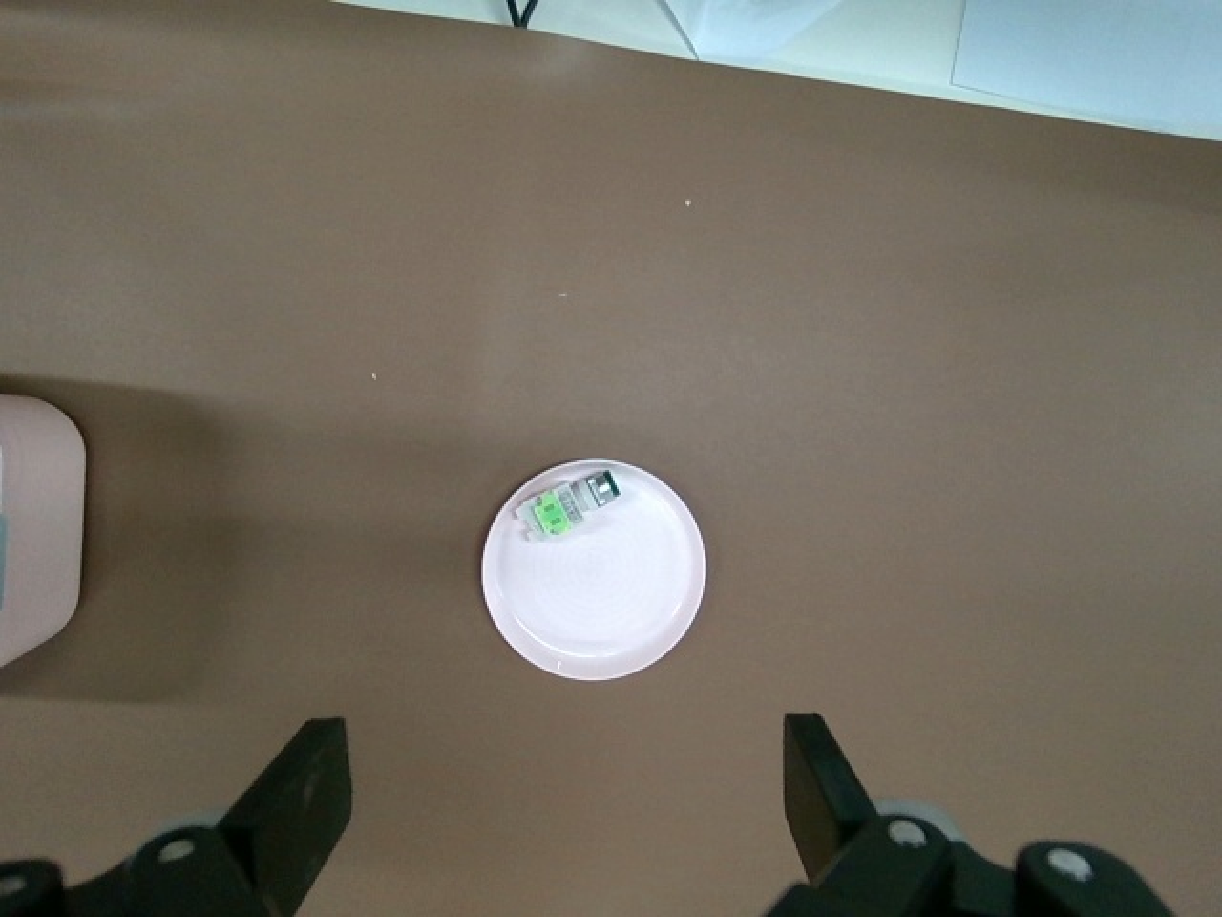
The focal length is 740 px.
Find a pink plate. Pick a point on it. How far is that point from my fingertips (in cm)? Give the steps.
Where the fingertips would meet: at (566, 730), depth ~ 16.4 cm
Pink plate: at (613, 600), depth ~ 62.7 cm
Ahead = object depth - fingertip depth = 62.7 - 16.4 = 46.3 cm
Right of the fingertips ~ 1.0 cm
Down from the fingertips ~ 5.8 cm
Straight-line distance = sqrt(ahead**2 + right**2 + down**2) = sqrt(46.3**2 + 1.0**2 + 5.8**2) = 46.7 cm
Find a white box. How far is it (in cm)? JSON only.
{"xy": [29, 537], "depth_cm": 50.3}
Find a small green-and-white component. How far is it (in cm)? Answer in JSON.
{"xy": [568, 505], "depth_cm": 59.1}
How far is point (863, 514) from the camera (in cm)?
64.1
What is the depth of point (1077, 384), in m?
0.649
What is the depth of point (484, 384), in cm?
60.7
